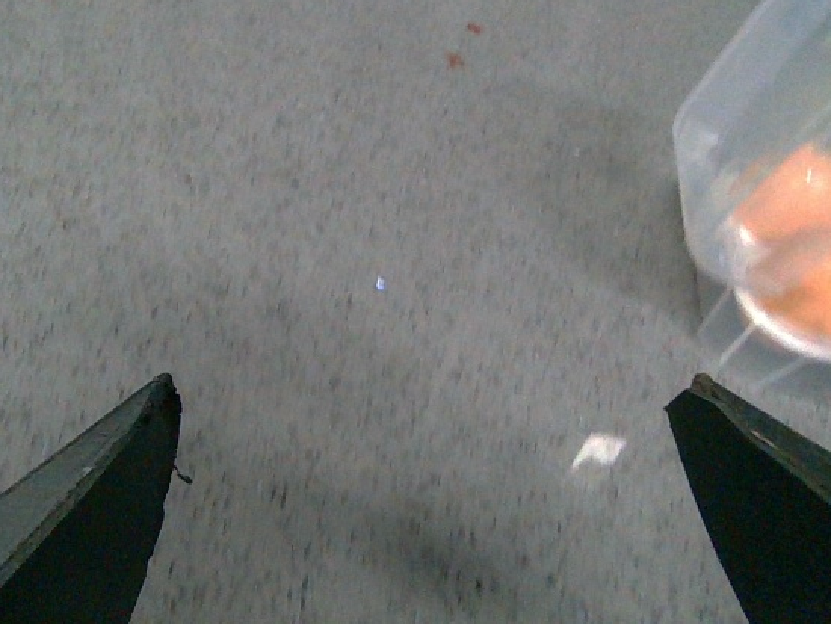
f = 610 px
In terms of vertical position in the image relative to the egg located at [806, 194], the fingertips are further down.
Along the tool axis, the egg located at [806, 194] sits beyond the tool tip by 13.2 centimetres.
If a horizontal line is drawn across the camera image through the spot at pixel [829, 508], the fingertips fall above it.
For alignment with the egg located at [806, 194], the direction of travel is right.
